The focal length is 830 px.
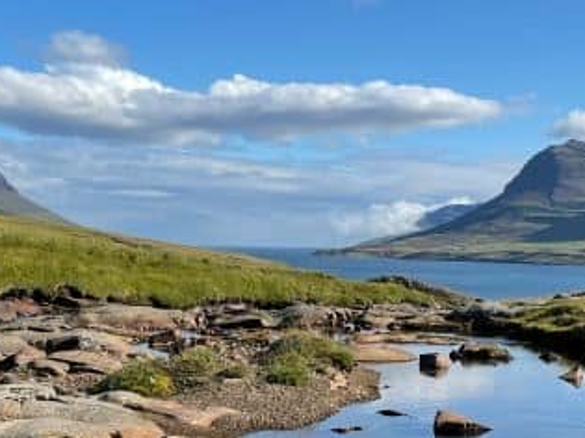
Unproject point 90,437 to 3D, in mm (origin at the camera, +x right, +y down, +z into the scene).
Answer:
(-6255, 6925, 26801)

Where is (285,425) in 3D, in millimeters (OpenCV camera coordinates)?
(-277, 8665, 34420)

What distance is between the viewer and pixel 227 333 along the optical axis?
64428 mm

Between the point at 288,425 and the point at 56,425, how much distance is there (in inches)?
416

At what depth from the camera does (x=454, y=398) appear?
4254 cm

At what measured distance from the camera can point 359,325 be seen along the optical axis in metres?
77.0

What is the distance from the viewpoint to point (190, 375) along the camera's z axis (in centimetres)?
4107

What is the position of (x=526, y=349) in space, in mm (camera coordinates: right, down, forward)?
(18966, 10613, 65076)

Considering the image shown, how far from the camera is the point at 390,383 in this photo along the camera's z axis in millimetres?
48093

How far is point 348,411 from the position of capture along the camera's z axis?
126 ft

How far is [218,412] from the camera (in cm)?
3453

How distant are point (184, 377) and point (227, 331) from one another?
80.9ft

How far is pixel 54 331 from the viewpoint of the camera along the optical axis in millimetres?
54850

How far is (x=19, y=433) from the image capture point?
25.7 metres

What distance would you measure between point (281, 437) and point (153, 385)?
27.2ft
